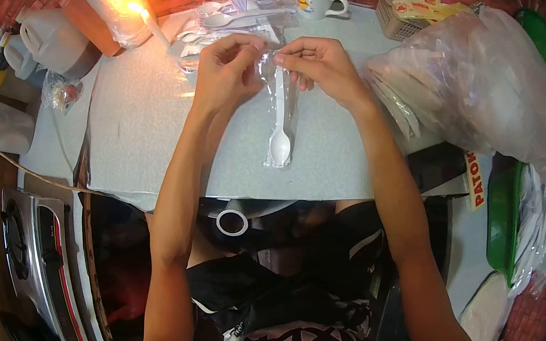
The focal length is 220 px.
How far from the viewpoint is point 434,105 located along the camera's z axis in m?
0.25

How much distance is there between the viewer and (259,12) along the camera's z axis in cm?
31.9

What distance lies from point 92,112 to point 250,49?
40.7 centimetres

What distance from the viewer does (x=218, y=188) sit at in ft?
1.13

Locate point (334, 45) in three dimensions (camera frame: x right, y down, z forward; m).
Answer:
(0.087, -0.170, 0.254)

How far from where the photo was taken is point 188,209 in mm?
308

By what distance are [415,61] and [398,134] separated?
0.445 ft

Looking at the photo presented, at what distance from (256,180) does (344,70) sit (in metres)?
0.21

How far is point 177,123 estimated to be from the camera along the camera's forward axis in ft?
1.18

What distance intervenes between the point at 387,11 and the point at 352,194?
1.264 feet

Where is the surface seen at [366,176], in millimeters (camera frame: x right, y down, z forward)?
(157, 11, 340)

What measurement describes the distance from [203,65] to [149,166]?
0.689ft

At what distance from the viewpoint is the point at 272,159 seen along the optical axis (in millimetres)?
336

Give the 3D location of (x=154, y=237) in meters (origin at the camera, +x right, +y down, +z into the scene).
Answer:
(-0.184, 0.107, 0.294)

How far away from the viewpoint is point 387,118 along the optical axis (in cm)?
34.2

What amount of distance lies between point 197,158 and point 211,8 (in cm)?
29.7

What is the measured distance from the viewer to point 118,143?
0.36m

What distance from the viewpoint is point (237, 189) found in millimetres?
345
